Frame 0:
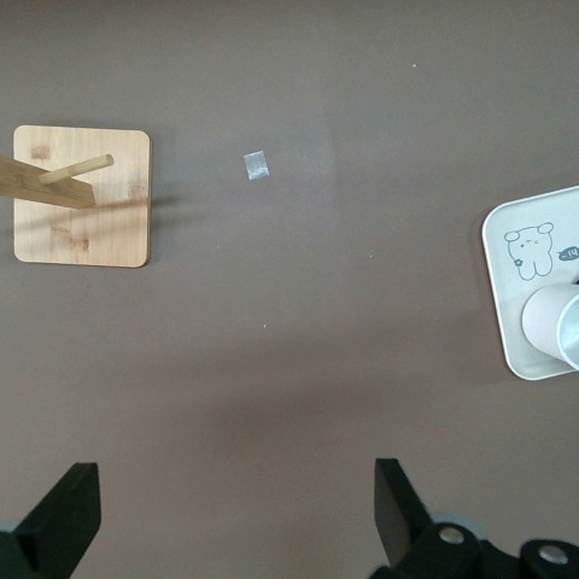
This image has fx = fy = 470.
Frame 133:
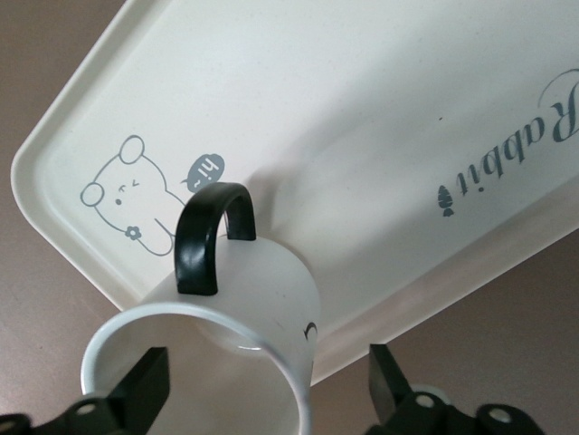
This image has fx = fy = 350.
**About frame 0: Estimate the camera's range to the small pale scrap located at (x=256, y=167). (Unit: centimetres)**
The small pale scrap located at (x=256, y=167) sits about 55.1cm away.

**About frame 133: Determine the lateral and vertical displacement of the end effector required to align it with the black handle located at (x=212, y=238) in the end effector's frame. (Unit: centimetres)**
2.0cm to the left and 5.8cm up, then it's aligned.

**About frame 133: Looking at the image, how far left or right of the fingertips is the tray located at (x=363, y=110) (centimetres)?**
That's 4.6cm to the right.

